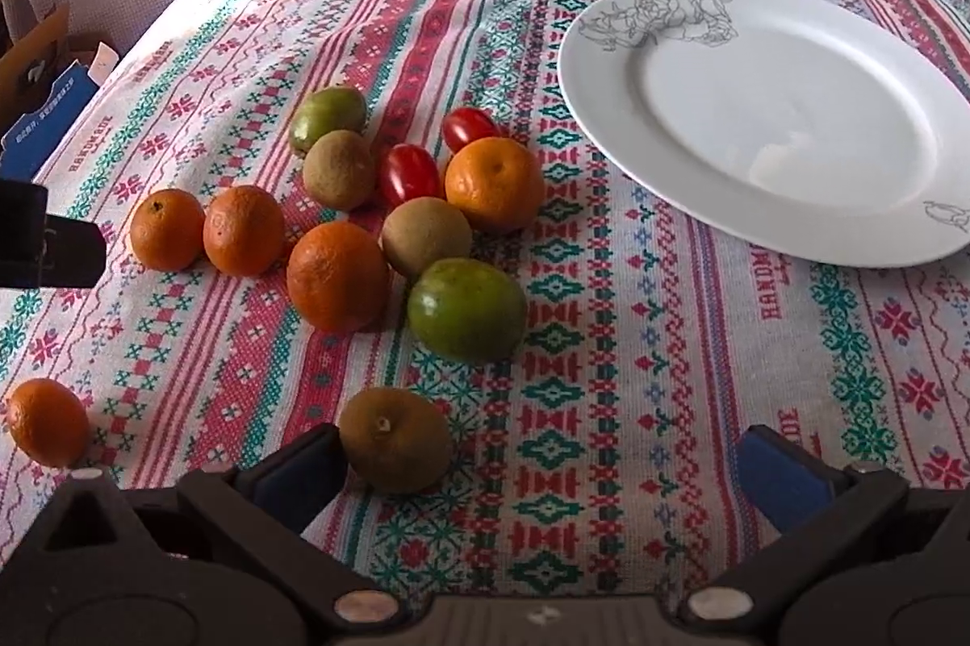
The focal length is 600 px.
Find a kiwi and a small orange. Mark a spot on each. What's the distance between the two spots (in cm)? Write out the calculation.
Kiwi: at (395, 436), depth ≈ 13.7 cm
Small orange: at (494, 181), depth ≈ 18.7 cm
Offset across the image ≈ 7.1 cm
Depth offset = 18.7 - 13.7 = 5.0 cm
Total distance = sqrt(offset across the image^2 + depth offset^2) = sqrt(7.1^2 + 5.0^2) = 8.7 cm
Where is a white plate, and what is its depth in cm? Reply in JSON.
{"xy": [763, 109], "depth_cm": 23.8}
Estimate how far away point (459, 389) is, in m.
0.168
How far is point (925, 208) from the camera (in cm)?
19.4
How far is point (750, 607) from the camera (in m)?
0.056
